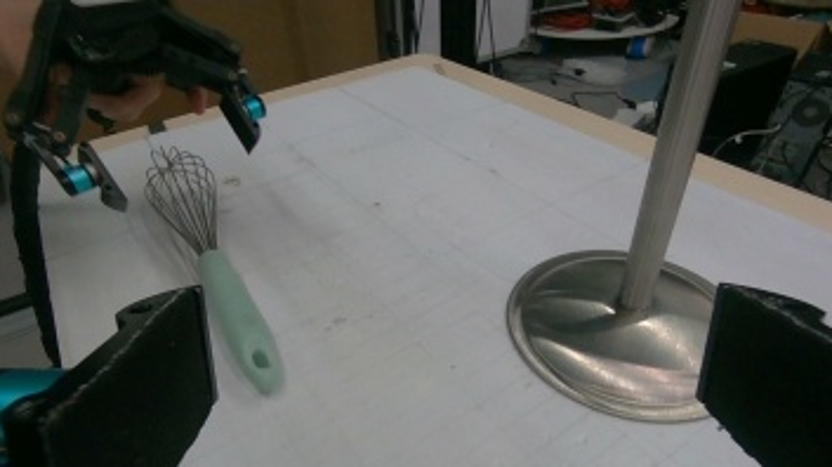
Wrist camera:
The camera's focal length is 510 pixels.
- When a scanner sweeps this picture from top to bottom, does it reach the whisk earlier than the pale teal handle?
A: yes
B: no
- A
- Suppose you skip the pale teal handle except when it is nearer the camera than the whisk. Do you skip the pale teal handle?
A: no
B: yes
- A
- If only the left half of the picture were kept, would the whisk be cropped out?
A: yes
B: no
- B
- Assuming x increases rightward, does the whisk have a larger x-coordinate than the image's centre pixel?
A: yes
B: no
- B
